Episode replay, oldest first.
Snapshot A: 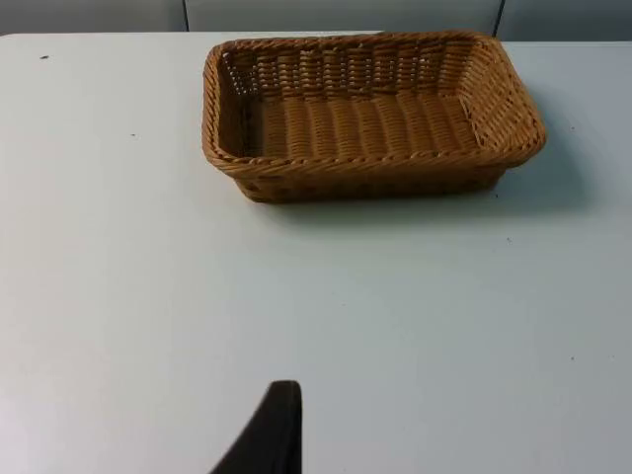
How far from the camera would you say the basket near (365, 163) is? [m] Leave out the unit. 0.495
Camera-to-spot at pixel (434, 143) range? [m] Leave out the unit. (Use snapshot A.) 0.609
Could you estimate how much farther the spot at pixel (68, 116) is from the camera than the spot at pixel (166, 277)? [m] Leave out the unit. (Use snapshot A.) 0.138
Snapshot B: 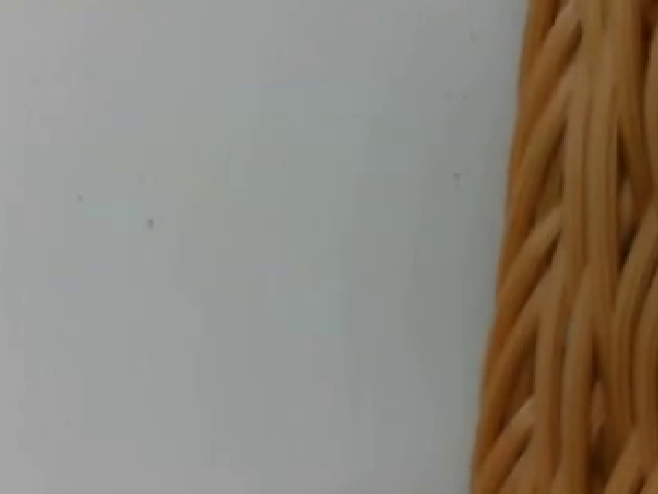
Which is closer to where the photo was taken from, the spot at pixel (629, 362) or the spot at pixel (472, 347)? spot at pixel (629, 362)
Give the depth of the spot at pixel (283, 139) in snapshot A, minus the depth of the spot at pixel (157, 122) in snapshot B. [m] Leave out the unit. 0.439
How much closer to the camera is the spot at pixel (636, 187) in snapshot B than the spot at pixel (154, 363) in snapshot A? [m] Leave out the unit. 0.306
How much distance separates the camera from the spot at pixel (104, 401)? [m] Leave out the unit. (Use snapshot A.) 0.428
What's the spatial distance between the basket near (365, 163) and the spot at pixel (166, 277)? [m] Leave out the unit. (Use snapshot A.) 0.189
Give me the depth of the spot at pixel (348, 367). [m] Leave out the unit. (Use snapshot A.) 0.449
